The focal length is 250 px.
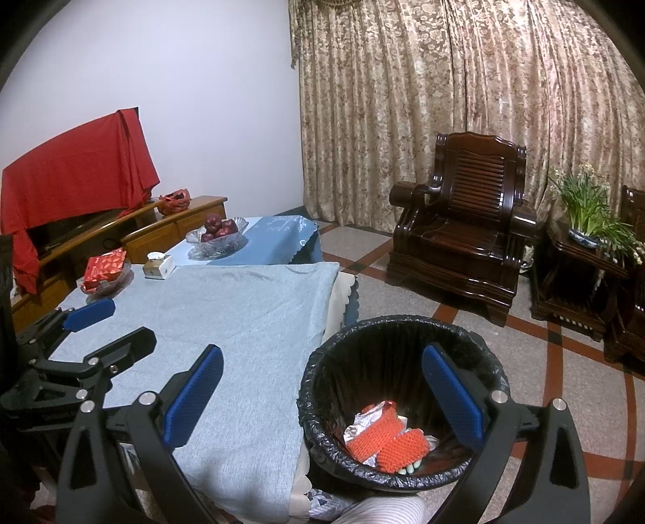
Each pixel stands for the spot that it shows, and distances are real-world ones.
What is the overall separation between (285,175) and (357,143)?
84.6 centimetres

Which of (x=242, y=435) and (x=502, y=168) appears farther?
(x=502, y=168)

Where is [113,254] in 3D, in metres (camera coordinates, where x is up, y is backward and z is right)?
(0.081, -0.735, -0.845)

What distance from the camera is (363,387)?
0.491 meters

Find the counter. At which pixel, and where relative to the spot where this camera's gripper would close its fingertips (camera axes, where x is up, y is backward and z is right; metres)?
(250,306), offset (-0.039, -0.456, -0.178)

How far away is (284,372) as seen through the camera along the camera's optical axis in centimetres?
40.2

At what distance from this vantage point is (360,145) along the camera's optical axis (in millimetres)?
2084

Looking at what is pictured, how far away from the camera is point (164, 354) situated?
44.7 centimetres

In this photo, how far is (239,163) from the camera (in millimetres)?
2009

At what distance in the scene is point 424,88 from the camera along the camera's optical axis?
1.432m

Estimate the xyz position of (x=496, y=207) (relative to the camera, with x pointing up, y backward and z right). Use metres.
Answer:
(0.454, -1.320, 1.169)

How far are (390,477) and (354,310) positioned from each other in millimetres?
552

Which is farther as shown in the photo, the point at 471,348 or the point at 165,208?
the point at 165,208

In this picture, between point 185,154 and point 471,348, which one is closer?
point 471,348

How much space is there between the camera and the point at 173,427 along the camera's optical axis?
0.199ft

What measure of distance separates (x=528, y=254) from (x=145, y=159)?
2.721 metres

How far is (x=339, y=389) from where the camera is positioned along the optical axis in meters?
0.433

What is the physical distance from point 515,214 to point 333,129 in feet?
6.296
